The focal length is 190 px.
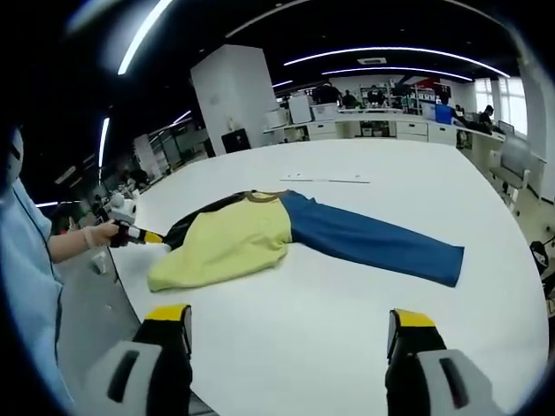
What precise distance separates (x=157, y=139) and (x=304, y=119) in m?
4.78

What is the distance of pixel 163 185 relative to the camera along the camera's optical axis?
129.1 cm

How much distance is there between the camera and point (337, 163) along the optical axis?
63.7 centimetres

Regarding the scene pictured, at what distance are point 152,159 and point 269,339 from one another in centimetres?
618.5

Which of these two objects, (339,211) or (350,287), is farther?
(339,211)

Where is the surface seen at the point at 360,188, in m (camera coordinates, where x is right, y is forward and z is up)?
(0.209, 0.439, 0.053)

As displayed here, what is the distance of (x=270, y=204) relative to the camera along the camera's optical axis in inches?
17.07

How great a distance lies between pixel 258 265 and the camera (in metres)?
0.28

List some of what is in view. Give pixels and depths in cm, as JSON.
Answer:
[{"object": "shirt", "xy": [259, 239], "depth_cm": 33.2}, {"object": "white column", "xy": [229, 98], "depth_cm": 259.3}, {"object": "thin pale strip", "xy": [326, 180], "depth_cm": 53.4}, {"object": "black sleeve", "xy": [180, 231], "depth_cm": 46.7}]

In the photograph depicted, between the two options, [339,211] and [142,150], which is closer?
[339,211]

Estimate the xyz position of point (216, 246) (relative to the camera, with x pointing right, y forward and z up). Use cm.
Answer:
(-12.0, 34.7, -7.4)

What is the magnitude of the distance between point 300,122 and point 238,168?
5.944 feet

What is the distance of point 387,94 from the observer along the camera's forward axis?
4119 mm

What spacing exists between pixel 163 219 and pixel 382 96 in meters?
6.09

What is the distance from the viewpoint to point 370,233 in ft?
0.90

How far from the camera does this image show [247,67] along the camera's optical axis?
2.62m

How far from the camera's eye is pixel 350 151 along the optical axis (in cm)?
73.6

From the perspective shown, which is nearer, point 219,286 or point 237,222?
point 219,286
